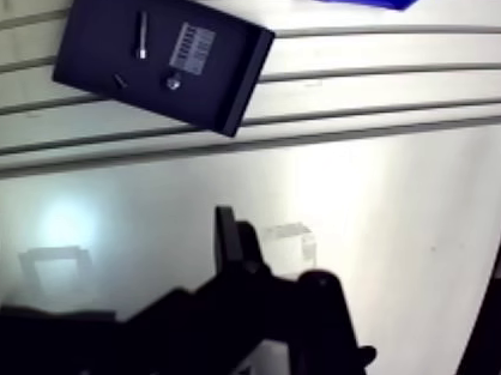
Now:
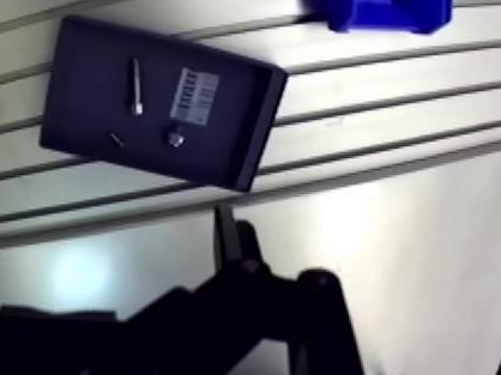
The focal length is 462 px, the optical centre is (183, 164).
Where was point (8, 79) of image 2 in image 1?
[29, 22]
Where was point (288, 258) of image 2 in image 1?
[267, 209]
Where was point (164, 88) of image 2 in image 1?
[166, 38]
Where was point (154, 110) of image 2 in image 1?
[155, 57]
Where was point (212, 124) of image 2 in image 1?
[206, 74]
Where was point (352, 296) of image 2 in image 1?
[325, 253]
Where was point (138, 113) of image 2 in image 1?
[142, 58]
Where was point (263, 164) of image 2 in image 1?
[247, 116]
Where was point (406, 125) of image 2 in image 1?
[381, 93]
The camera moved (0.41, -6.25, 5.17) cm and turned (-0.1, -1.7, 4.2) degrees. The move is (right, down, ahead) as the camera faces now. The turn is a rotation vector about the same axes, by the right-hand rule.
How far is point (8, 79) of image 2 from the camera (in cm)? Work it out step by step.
Match in image 1: (29, 22)
Lens distortion: too large to triangulate
Depth ≈ 43.2 cm
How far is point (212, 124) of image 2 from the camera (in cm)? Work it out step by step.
Match in image 1: (206, 74)
Lens distortion: small
Corrected for the turn = (206, 74) rotated by (0.1, 1.7, -4.2) degrees = (213, 71)
Disparity in y = 71 - 124 = -53 px
Pixels from centre = 71 - 164 = -93 px
Depth = (focal length × move down - pixels from centre × move ahead) / disparity = (462 × (-6.25) - (-93) × 5.17) / (-53) = (-2887.5 - (-480.81)) / (-53) = -2406.69 / (-53) = 45.4 cm
